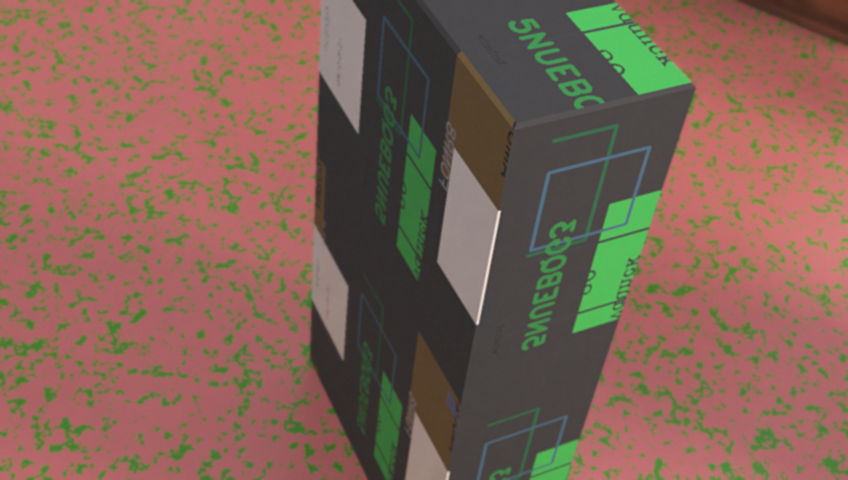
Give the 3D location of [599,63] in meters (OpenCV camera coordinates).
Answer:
(0.033, -0.033, 0.213)

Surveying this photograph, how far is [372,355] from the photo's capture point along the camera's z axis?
310 mm

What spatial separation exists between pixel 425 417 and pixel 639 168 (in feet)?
0.304

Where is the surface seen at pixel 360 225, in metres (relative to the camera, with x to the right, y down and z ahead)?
(-0.016, -0.004, 0.292)

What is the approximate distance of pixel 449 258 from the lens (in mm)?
241

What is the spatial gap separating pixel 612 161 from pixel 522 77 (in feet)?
0.082

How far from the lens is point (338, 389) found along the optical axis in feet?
1.155

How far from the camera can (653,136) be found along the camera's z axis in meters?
0.217

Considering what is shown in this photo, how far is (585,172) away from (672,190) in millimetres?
248

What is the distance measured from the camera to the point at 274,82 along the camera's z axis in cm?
47.9

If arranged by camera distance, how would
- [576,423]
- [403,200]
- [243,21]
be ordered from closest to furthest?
[403,200]
[576,423]
[243,21]

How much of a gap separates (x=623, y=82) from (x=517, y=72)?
20 mm

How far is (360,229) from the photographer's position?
29.2cm

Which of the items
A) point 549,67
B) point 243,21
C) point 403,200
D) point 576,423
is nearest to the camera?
point 549,67

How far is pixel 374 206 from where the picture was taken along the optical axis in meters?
0.278

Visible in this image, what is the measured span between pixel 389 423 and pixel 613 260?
9.7 centimetres

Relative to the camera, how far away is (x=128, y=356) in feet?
1.219

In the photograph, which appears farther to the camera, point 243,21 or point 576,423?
point 243,21

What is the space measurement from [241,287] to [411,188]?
16.0cm

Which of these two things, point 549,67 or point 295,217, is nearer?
point 549,67

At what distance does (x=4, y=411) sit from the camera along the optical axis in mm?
352

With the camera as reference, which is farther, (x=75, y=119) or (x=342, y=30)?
(x=75, y=119)

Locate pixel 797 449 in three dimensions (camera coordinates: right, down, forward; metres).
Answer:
(0.122, 0.069, 0.370)
